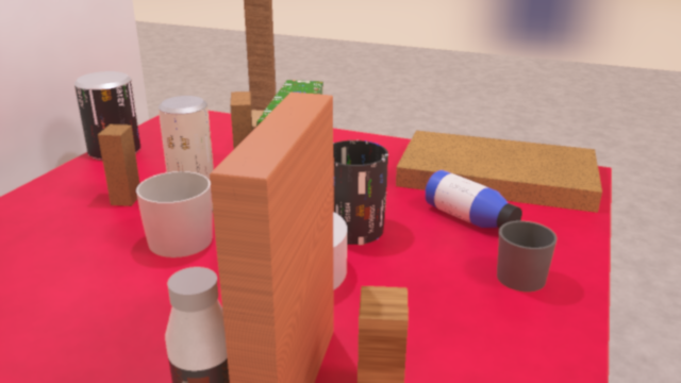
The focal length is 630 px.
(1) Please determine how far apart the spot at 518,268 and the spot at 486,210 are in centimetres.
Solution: 10.9 centimetres
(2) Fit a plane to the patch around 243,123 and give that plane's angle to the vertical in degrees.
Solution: 0°
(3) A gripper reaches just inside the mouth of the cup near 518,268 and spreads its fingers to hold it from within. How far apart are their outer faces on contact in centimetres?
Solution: 4.9 centimetres
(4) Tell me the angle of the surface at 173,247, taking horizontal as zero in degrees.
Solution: 85°
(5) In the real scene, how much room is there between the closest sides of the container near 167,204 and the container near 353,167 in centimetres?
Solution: 11.9 centimetres
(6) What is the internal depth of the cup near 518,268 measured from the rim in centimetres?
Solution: 4.3 centimetres
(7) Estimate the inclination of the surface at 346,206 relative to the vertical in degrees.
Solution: 1°
